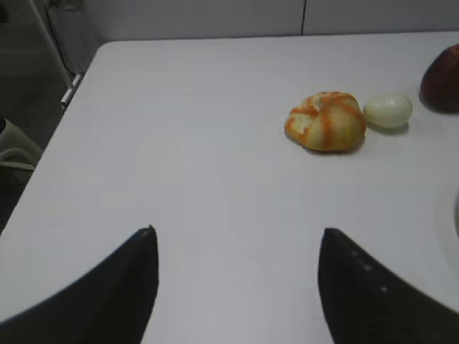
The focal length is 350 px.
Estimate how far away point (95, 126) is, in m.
0.527
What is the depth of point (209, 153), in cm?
48.3
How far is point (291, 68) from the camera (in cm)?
60.6
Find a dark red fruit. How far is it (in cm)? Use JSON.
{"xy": [444, 79], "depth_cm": 48.0}
